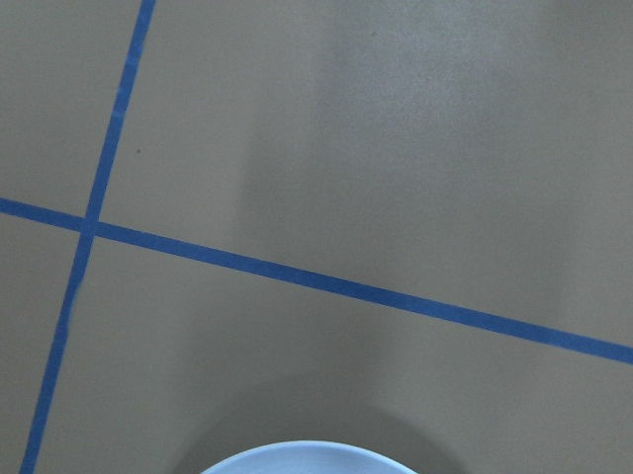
the point at (489, 46) observed depth: 292 mm
depth of the point at (223, 165): 302 mm
the point at (232, 409) depth: 293 mm
